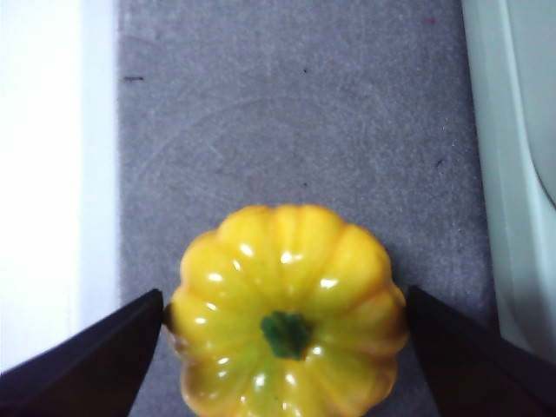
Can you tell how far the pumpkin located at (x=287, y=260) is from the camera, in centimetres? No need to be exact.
11
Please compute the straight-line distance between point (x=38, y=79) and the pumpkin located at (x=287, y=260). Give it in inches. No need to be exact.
6
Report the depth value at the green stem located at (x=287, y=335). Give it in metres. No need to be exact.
0.10
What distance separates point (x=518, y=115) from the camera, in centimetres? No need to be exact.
12
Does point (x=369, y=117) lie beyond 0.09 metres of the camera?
Yep.
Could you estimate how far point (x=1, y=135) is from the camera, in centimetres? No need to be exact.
17
